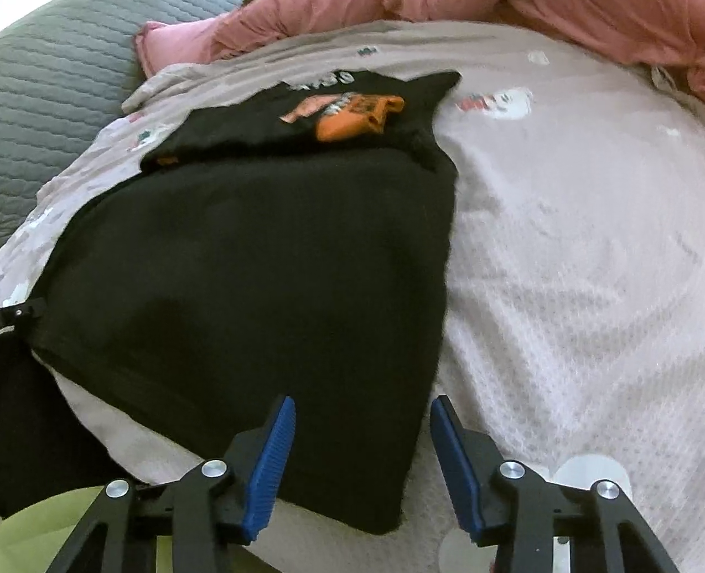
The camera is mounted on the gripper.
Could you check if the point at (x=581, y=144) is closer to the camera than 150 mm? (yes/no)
No.
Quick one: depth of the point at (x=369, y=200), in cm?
Roughly 19.0 cm.
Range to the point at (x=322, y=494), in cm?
Roughly 11.0 cm.
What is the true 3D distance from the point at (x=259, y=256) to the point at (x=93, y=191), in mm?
Roughly 452 mm.
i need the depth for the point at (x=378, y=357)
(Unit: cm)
Roughly 13.3 cm.
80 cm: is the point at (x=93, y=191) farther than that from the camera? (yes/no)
No.
